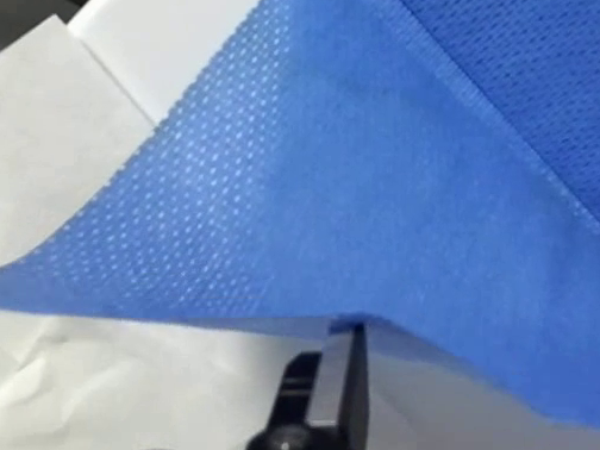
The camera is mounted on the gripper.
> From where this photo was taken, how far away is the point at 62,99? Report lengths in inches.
10.3in
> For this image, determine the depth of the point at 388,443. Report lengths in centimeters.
30.2cm
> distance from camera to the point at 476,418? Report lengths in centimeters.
30.4cm
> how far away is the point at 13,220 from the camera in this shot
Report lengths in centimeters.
26.9cm
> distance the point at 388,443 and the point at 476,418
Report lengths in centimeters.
3.5cm
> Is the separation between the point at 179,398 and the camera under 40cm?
Yes
